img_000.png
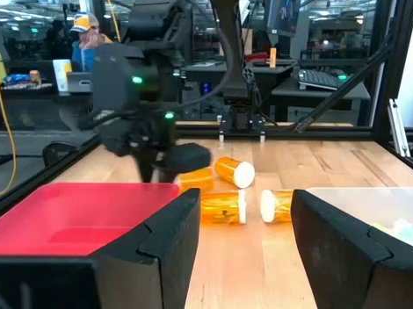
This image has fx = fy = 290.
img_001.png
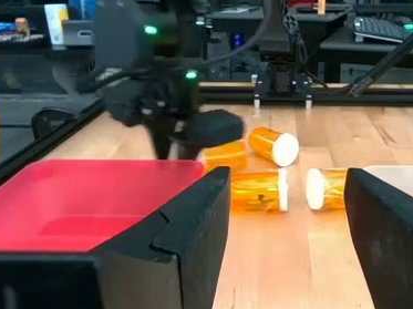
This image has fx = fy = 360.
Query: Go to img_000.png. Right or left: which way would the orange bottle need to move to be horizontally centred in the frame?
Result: left
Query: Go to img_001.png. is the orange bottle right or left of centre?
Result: right
